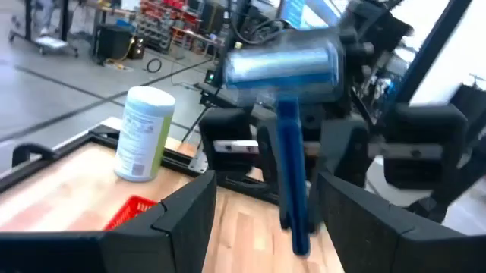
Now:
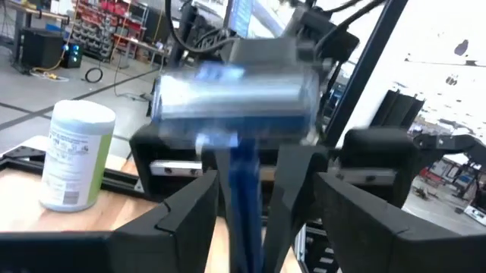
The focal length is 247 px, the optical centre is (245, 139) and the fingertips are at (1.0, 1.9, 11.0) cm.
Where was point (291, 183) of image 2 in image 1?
[333, 153]
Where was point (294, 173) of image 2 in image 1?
[335, 145]
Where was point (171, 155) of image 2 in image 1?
[230, 135]
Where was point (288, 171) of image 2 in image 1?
[330, 144]
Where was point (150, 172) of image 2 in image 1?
[214, 149]
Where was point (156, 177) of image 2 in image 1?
[218, 153]
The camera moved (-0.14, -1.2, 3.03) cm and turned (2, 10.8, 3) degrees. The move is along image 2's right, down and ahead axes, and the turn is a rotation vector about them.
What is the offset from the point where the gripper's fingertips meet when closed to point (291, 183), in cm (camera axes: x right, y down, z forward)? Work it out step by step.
Same point in image 1: (333, 153)
Lens distortion: small
Without the rotation = (333, 153) rotated by (-2, -10.8, -3) degrees = (284, 158)
Parallax in y = 158 - 183 = -25 px
Pixels from centre = 158 - 139 = 19 px
Depth = (focal length × move down - pixels from centre × move ahead) / parallax = (247 × (-1.2) - 19 × 3.03) / (-25) = (-296.4 - 57.57) / (-25) = -353.97 / (-25) = 14.2 cm
Right of the camera = (x - centre x) × depth / focal length = (291 - 245) × 14.2 / 247 = 2.6 cm
Down from the camera = (y - centre y) × depth / focal length = (183 - 139) × 14.2 / 247 = 2.5 cm
From the fingertips = (right, down, depth) - fingertips = (2.6, 2.5, 14.2) - (1.0, 1.9, 11.0) = (1.6, 0.6, 3.2) cm
Would closing now pinch that exact spot? no
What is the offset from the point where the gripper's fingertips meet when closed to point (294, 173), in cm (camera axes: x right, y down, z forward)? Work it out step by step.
Same point in image 1: (335, 145)
Lens distortion: small
Without the rotation = (335, 145) rotated by (-2, -10.8, -3) degrees = (286, 150)
Parallax in y = 150 - 173 = -23 px
Pixels from centre = 150 - 139 = 11 px
Depth = (focal length × move down - pixels from centre × move ahead) / parallax = (247 × (-1.2) - 11 × 3.03) / (-23) = (-296.4 - 33.33) / (-23) = -329.73 / (-23) = 14.3 cm
Right of the camera = (x - centre x) × depth / focal length = (294 - 245) × 14.3 / 247 = 2.8 cm
Down from the camera = (y - centre y) × depth / focal length = (173 - 139) × 14.3 / 247 = 2.0 cm
From the fingertips = (right, down, depth) - fingertips = (2.8, 2.0, 14.3) - (1.0, 1.9, 11.0) = (1.8, 0.1, 3.3) cm
Would closing now pinch that exact spot? no
